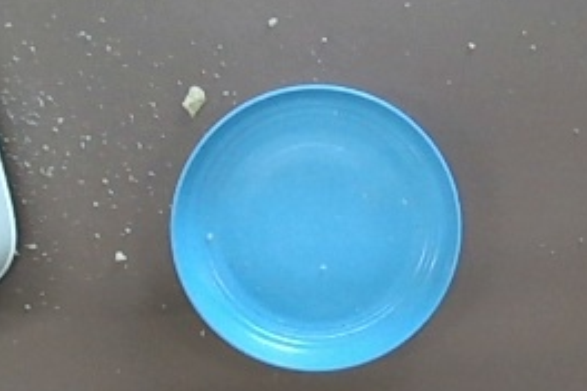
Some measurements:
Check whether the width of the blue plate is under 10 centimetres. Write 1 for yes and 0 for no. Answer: 0
